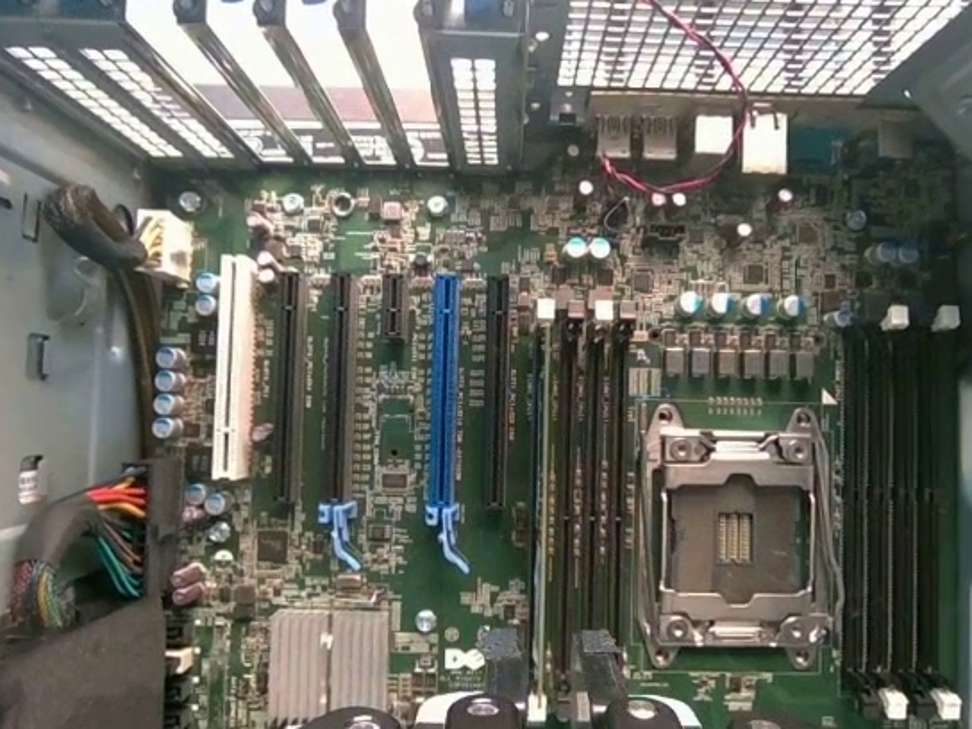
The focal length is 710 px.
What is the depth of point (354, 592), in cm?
28.0
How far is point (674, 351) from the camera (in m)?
0.28
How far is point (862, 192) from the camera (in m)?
0.29
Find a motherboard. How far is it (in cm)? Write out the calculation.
Pixel: (554, 404)
Opposite edges: (188, 484), (953, 453)
Size in the image = √((953 - 188)² + (484 - 453)²) = 766 px
True size ≈ 30.9 cm
Distance = focal length × true size / size in the image = 710 × 30.9 / 766 = 28.6 cm
